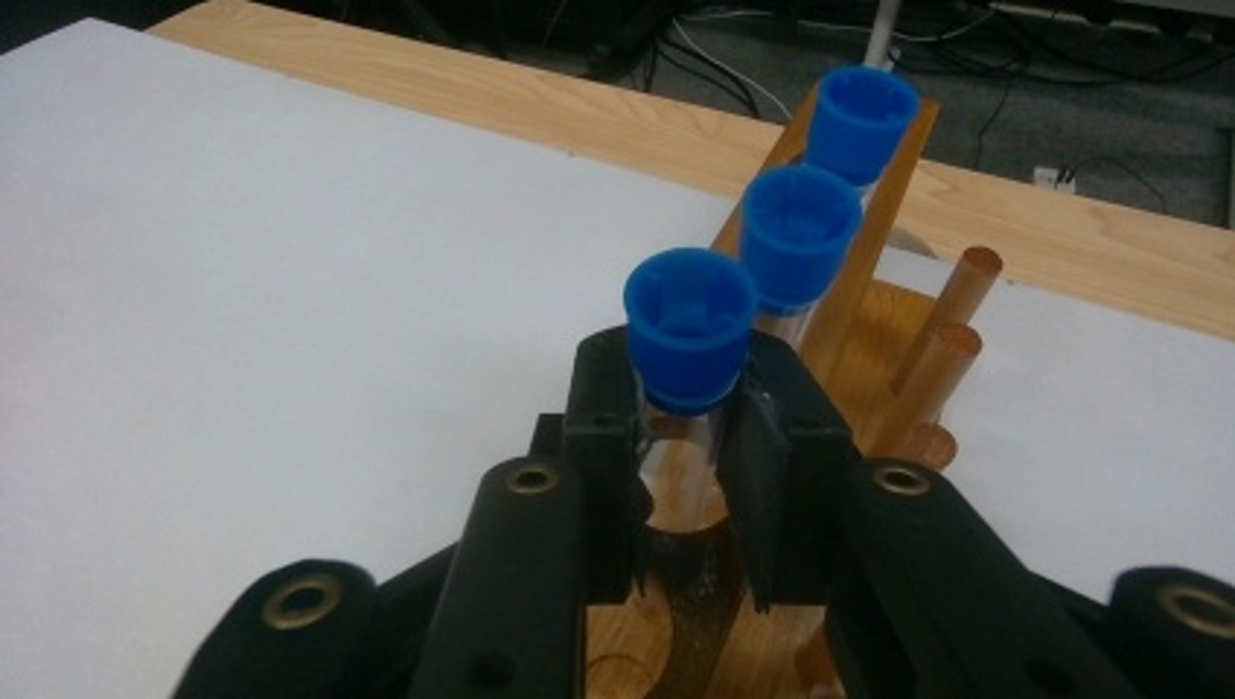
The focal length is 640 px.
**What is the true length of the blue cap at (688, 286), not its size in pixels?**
Estimated 2.0 cm.

